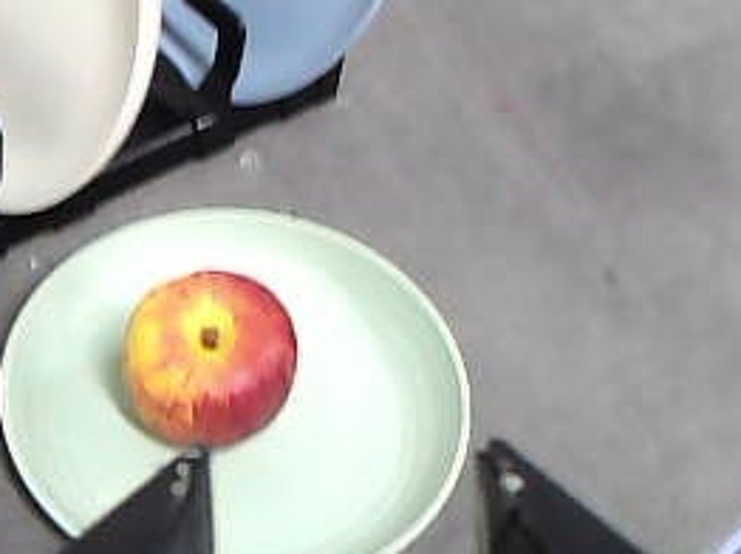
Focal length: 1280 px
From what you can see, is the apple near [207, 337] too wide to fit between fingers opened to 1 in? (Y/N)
Y
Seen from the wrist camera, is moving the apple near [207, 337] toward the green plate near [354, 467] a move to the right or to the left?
right
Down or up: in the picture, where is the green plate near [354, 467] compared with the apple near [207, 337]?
down
